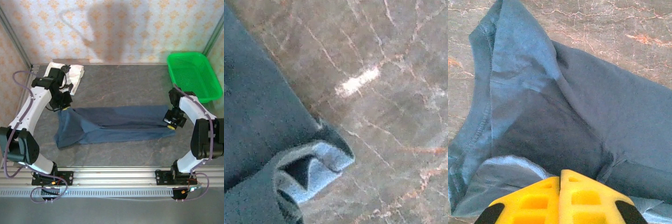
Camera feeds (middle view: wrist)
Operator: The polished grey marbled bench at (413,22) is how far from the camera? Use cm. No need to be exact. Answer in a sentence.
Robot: In camera coordinates, the polished grey marbled bench at (413,22) has a depth of 13 centimeters.
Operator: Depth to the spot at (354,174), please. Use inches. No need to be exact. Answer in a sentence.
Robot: Along the camera's viewing axis, the spot at (354,174) is 6 inches out.
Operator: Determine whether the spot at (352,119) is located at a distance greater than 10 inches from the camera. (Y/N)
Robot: N.
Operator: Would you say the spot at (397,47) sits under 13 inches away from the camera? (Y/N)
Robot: Y.
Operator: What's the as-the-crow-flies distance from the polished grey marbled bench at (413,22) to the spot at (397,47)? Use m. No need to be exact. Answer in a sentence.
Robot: The polished grey marbled bench at (413,22) and the spot at (397,47) are 0.01 meters apart.
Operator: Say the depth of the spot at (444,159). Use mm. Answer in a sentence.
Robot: The spot at (444,159) sits 162 millimeters from the camera.
